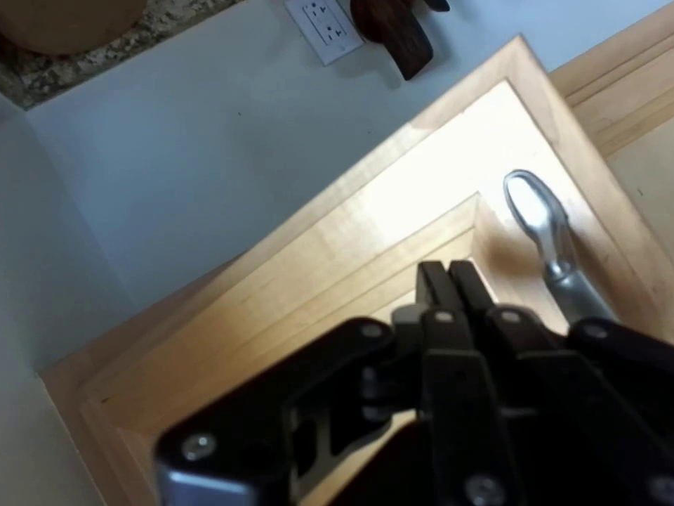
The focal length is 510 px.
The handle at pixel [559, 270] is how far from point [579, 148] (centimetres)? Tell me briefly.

3.9 cm

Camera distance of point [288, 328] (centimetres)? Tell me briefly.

24.0 cm.

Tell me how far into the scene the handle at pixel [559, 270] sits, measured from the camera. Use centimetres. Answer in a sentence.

I'd estimate 16.2 cm.

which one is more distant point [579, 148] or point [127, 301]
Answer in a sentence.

It's point [127, 301].

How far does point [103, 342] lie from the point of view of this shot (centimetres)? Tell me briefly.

About 37.4 cm.

